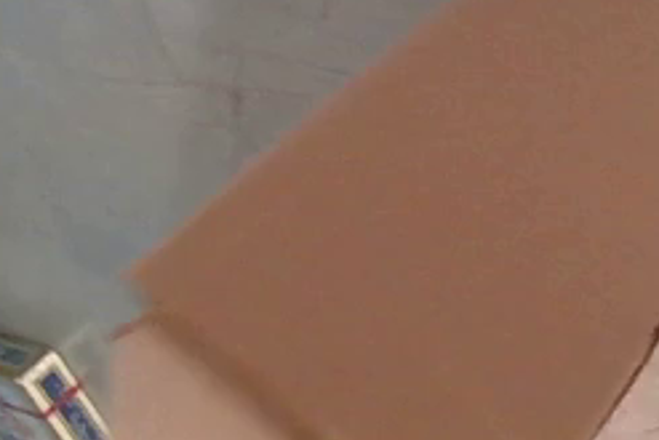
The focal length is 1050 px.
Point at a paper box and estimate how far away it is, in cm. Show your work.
Position in the image: (382, 342)
Edge pixels: (234, 184), (595, 431)
Apparent size = sqrt((595 - 234)^2 + (431 - 184)^2) = 437 px
Actual size: about 4.0 cm
Depth = focal length * actual size / apparent size = 1050 * 4.0 / 437 = 9.6 cm
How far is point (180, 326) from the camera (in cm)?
8.9
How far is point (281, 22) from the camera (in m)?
0.207
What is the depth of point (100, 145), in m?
0.274
